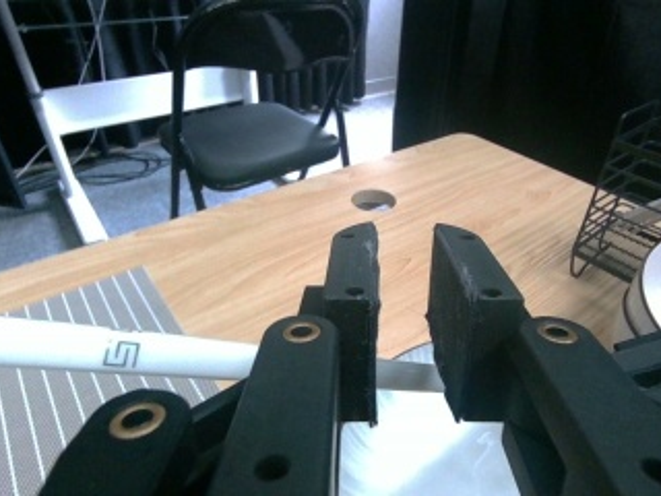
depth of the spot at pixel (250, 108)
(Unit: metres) 1.27
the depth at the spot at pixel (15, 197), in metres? 1.43
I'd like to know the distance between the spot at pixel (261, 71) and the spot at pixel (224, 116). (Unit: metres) 0.32
